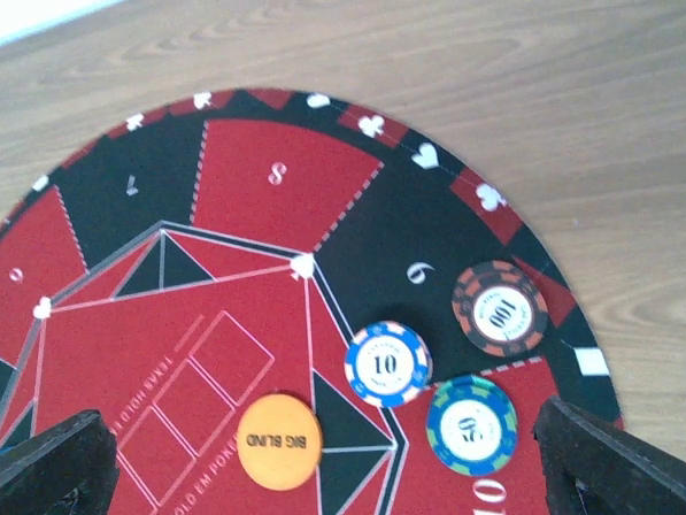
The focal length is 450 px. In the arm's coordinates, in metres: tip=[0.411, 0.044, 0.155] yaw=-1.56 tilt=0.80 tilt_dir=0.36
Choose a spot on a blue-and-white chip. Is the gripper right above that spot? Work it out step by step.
Blue-and-white chip: at (386, 361)
Where the gripper would land: (420, 418)
Offset right in the picture ≈ -0.012 m
Offset up in the picture ≈ 0.027 m
Picture right, in the arm's axes = (cos(yaw), sin(yaw)) = (cos(-1.56), sin(-1.56)) = (0.011, -1.000)
Picture up, in the arm's axes = (-sin(yaw), cos(yaw)) = (1.000, 0.011)
Move = offset right × picture right + offset up × picture up = -0.012 × (0.011, -1.000) + 0.027 × (1.000, 0.011) = (0.027, 0.012) m
Goal = tip + move = (0.411, 0.044) + (0.027, 0.012) = (0.438, 0.056) m
Distance to move = √(0.027² + 0.012²) = 0.030 m
Lined up (within 0.02 m)? 0.030 ≥ 0.02, so no
